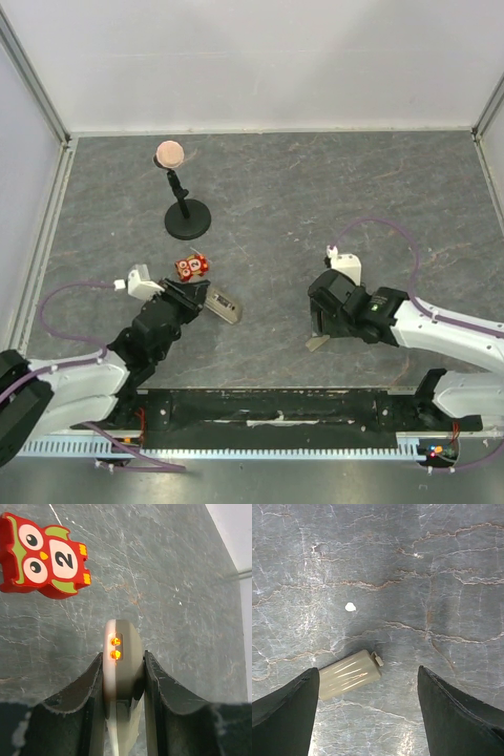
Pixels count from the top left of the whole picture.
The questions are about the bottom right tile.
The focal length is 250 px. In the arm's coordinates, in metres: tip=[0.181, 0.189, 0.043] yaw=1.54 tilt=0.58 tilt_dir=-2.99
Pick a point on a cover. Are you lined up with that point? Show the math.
Cover: at (348, 675)
Where the gripper would land: (373, 654)
Error right in the picture ~ -0.018 m
Error up in the picture ~ -0.017 m
Picture right, in the arm's axes = (cos(yaw), sin(yaw)) = (cos(1.54), sin(1.54)) = (0.031, 1.000)
Picture up, in the arm's axes = (-sin(yaw), cos(yaw)) = (-1.000, 0.031)
Move = error right * picture right + error up * picture up = -0.018 * (0.031, 1.000) + (-0.017) * (-1.000, 0.031) = (0.016, -0.019) m
Goal = tip + move = (0.181, 0.189) + (0.016, -0.019) = (0.197, 0.170) m
Length of the move = sqrt(0.016**2 + (-0.019)**2) = 0.025 m
Lined up (within 0.02 m)? 0.025 >= 0.02, so no
